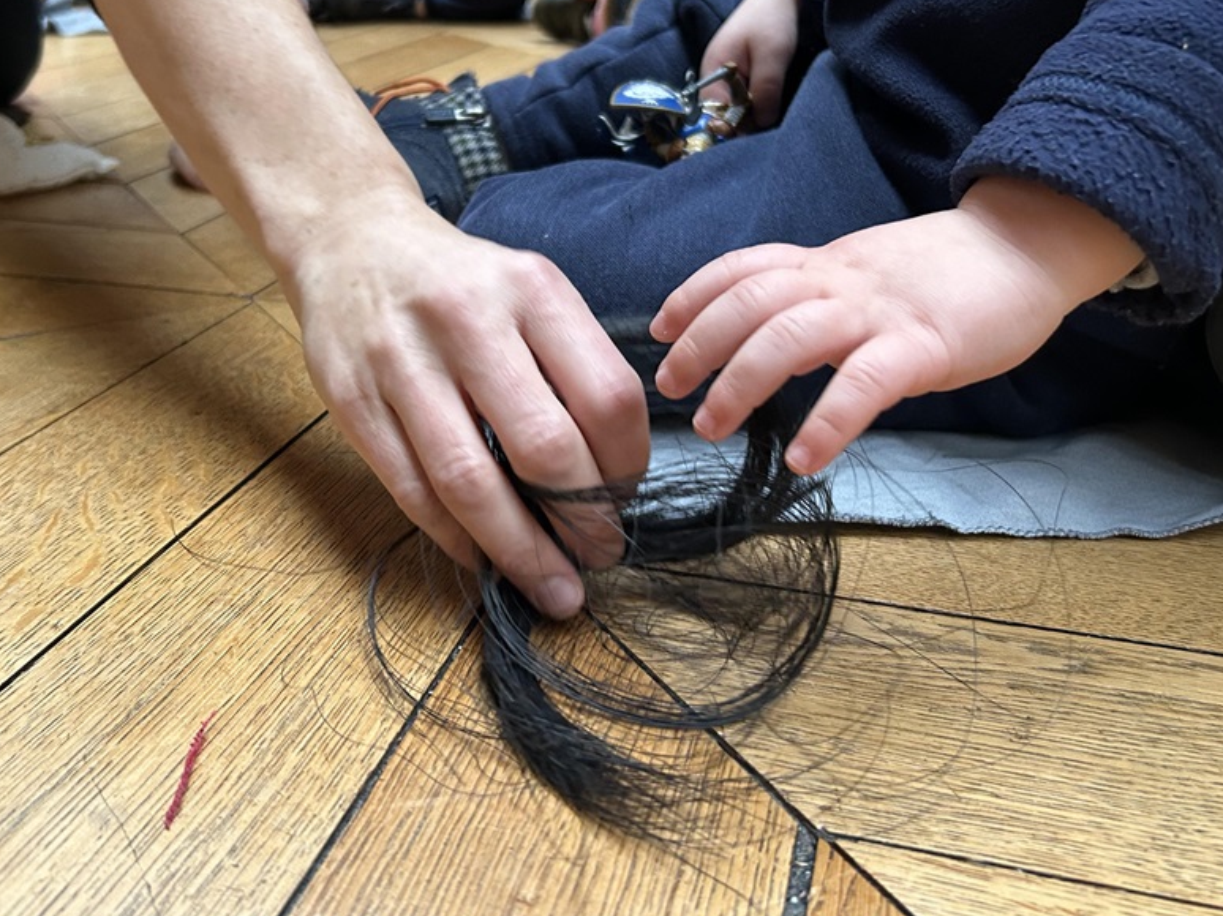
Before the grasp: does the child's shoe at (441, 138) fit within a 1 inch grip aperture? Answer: No.
